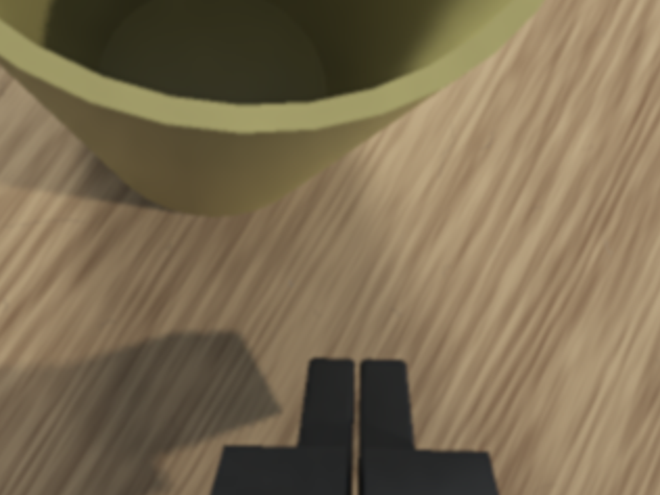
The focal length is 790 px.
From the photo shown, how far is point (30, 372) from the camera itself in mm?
184

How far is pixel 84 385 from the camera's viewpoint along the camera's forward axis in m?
0.185

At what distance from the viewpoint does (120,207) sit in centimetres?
19.3

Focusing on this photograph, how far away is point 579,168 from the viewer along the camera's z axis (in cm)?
21.6

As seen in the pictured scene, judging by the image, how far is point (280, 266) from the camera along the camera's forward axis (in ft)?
0.647

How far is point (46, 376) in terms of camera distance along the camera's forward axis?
0.184m
